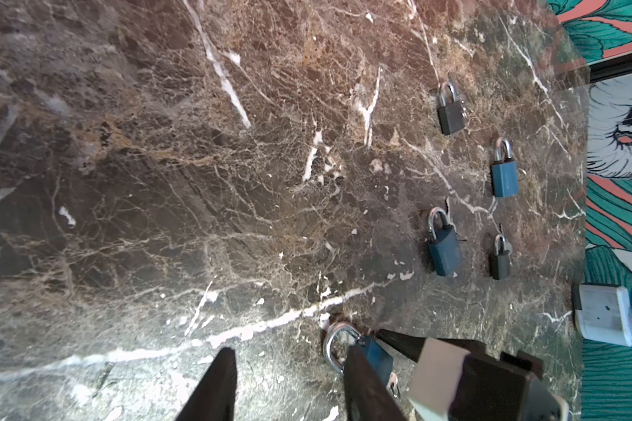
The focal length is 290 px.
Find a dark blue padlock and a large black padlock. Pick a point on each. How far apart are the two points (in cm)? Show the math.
Dark blue padlock: pixel (504, 168), depth ~ 36.0 cm
Large black padlock: pixel (452, 111), depth ~ 30.7 cm
Gap in the image plane ~ 10.8 cm
Depth gap = 36.0 - 30.7 = 5.3 cm
Distance = sqrt(gap in the image plane**2 + depth gap**2) = sqrt(10.8**2 + 5.3**2) = 12.0 cm
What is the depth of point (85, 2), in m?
0.15
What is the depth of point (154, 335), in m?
0.16
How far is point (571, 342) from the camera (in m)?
0.52
